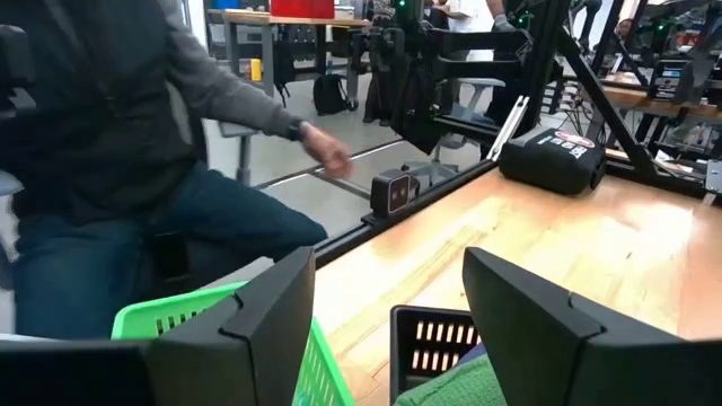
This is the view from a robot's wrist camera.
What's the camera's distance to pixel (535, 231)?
roughly 463 millimetres

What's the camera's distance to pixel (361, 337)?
roughly 293 millimetres

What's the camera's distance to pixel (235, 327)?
roughly 60 millimetres

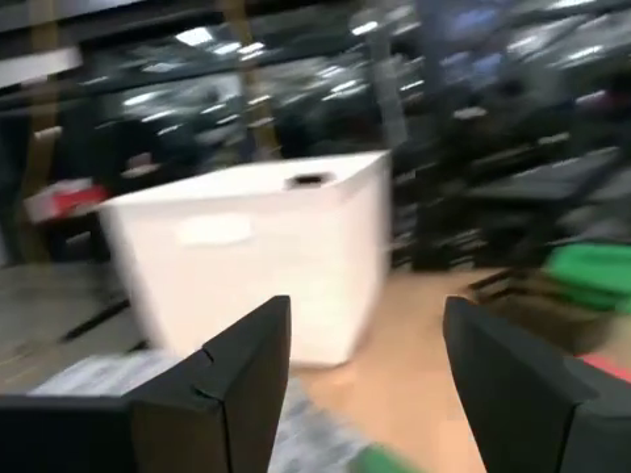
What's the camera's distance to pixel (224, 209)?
roughly 434 millimetres

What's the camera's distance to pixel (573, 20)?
roughly 636 millimetres

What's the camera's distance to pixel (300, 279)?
roughly 457 millimetres

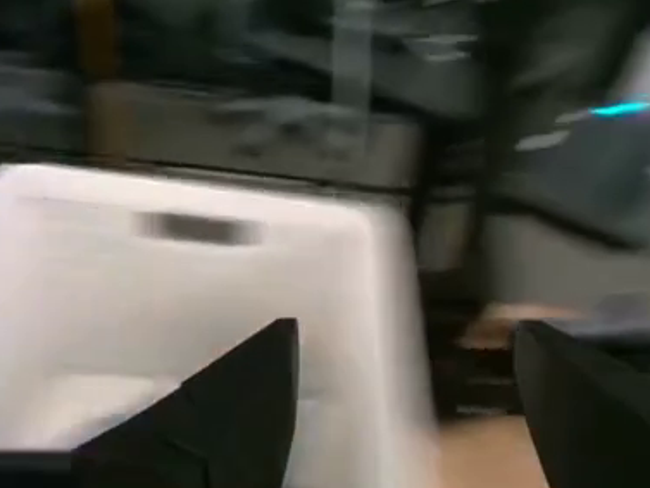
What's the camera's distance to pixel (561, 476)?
roughly 86 millimetres

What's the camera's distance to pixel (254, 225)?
roughly 410 millimetres

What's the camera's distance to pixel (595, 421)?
roughly 76 millimetres

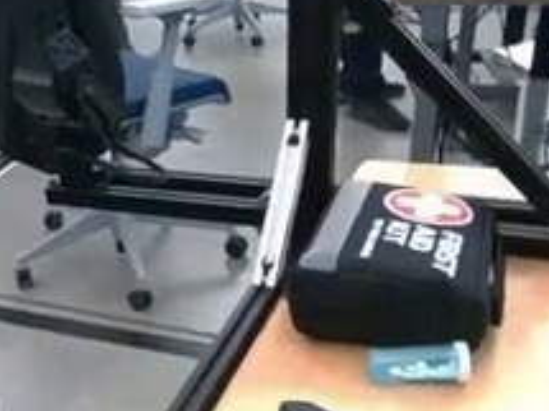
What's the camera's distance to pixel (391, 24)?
roughly 717 millimetres

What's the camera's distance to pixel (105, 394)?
roughly 1892 millimetres

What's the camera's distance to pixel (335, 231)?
roughly 663 millimetres

